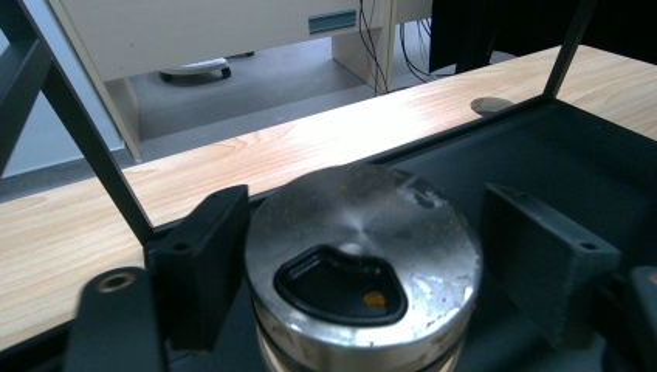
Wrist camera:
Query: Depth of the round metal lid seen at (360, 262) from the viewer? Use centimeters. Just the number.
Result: 7.3
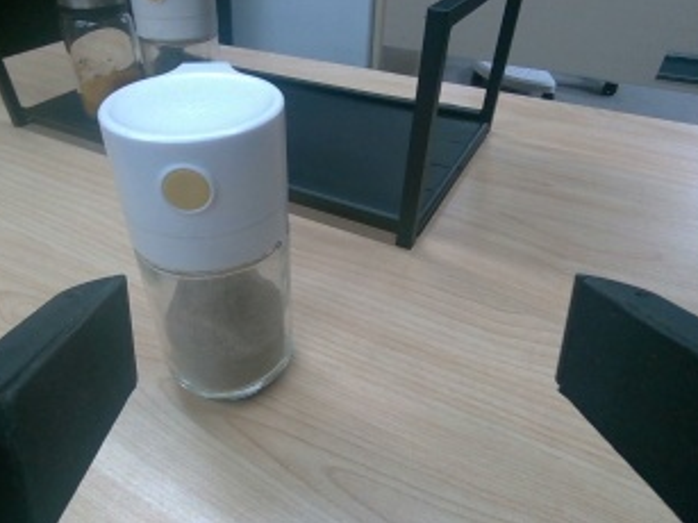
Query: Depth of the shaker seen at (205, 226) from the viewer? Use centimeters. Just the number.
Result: 16.1
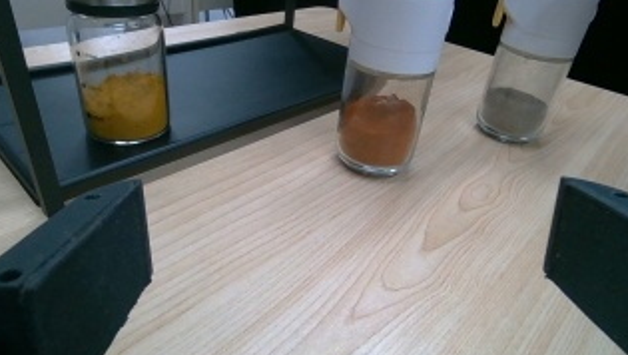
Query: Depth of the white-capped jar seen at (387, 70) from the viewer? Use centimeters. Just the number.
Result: 27.8
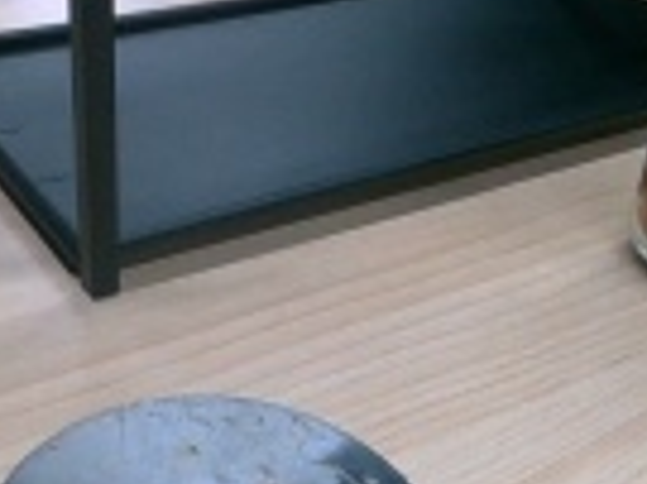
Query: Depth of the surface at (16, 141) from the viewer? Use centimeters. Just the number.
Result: 42.3
